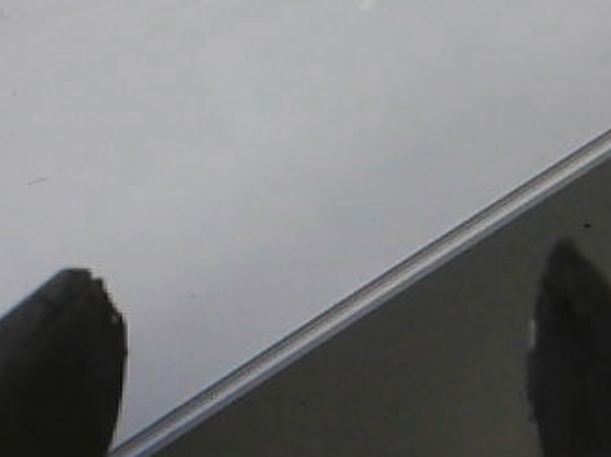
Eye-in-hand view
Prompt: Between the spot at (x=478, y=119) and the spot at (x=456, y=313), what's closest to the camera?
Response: The spot at (x=478, y=119)

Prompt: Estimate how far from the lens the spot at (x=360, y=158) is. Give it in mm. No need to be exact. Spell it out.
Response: Four hundred thirteen millimetres

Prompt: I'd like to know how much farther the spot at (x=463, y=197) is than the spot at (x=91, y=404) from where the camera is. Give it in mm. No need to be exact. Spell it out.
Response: Three hundred forty-five millimetres

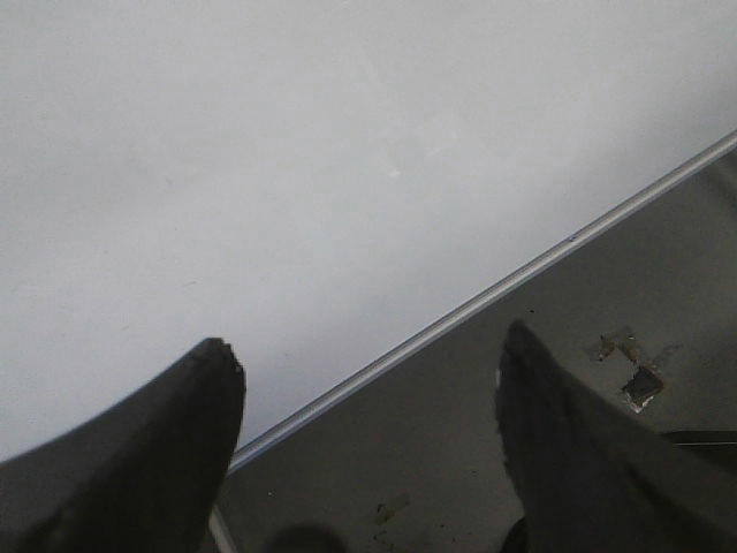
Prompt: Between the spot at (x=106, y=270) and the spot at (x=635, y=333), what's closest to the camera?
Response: The spot at (x=106, y=270)

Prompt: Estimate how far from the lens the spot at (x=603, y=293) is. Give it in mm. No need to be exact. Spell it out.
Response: One thousand seventy-one millimetres

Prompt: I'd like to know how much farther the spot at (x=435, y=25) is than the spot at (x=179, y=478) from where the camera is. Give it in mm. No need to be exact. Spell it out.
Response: Two hundred forty-nine millimetres

